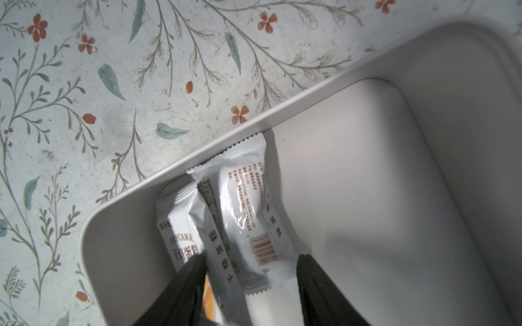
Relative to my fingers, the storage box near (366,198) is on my right.
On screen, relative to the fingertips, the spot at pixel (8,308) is lower.
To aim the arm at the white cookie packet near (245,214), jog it 0.5 centimetres to the left and 1.8 centimetres up.
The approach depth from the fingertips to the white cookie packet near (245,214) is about 1.5 centimetres.
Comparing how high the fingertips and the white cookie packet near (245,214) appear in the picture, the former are lower.
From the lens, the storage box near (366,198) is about 11.9 centimetres away.
